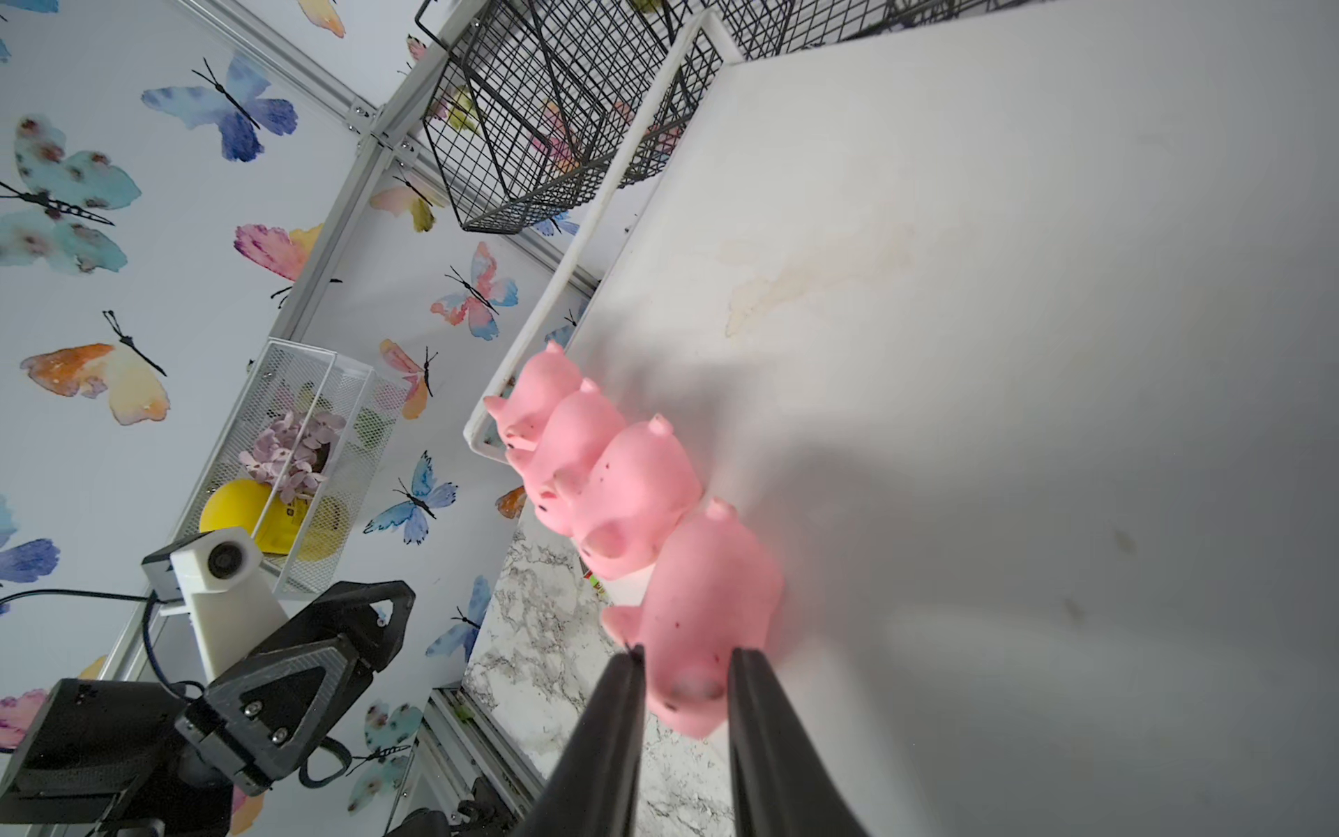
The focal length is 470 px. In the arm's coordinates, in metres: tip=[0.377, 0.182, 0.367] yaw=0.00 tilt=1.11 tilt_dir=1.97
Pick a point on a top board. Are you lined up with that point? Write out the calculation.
Top board: pixel (942, 363)
Where the gripper would land if it went straight down: (676, 683)
Offset right in the image ≈ 0.059 m
Offset up in the image ≈ 0.062 m
Image right, in the arm's axes = (cos(yaw), sin(yaw)) = (cos(0.00), sin(0.00)) = (1.000, 0.000)
Image up, in the arm's axes = (-sin(yaw), cos(yaw)) = (0.000, 1.000)
Move = offset right × image right + offset up × image up = 0.059 × (1.000, 0.000) + 0.062 × (0.000, 1.000) = (0.059, 0.062) m
Goal = tip + move = (0.377, 0.182) + (0.059, 0.062) = (0.436, 0.244) m
Length of the move = √(0.059² + 0.062²) = 0.086 m
Lined up (within 0.02 m)? 0.086 ≥ 0.02, so no
